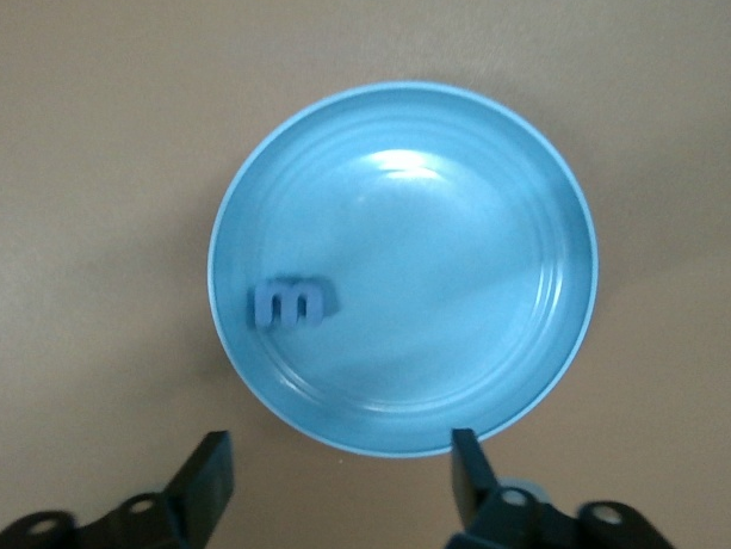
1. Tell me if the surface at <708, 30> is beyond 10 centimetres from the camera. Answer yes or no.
Yes
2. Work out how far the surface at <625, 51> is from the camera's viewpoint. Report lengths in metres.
0.228 metres
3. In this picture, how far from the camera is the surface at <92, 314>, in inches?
10.5 inches
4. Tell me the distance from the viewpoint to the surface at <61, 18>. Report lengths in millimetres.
229 millimetres
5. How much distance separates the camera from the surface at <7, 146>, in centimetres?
24.5 centimetres
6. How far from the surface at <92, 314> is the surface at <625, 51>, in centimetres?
32.1 centimetres
